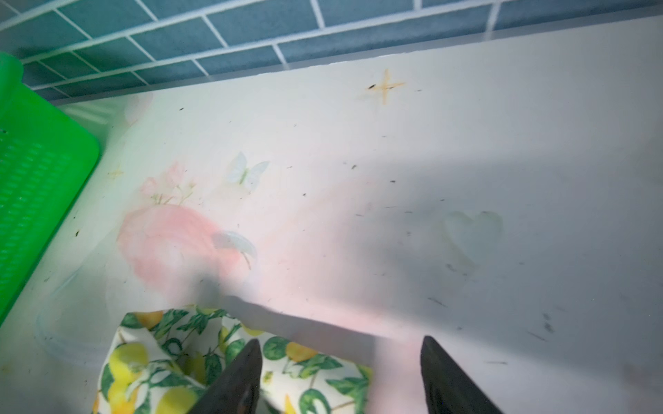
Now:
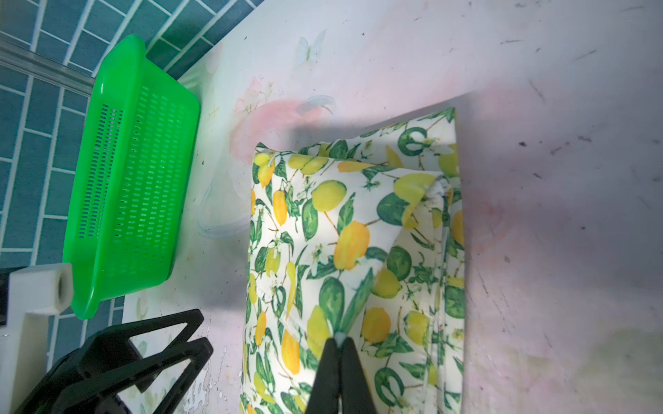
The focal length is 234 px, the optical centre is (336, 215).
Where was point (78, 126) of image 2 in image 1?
out of view
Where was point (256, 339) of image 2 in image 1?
out of view
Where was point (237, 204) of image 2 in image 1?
[100, 322]
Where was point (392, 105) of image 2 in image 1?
[314, 302]
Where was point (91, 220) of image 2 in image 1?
out of view
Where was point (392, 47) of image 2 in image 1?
[329, 231]
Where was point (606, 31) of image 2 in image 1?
[513, 347]
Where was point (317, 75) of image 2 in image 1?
[246, 210]
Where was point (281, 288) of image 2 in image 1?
out of view
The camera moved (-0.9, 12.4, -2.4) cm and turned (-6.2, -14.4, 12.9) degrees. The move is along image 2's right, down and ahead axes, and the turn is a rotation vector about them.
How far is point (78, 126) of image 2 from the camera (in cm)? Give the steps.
Match in image 1: out of view, so can't triangulate
Depth ≈ 51.0 cm
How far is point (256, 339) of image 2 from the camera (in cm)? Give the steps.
Match in image 1: out of view, so can't triangulate
Depth ≈ 16.4 cm
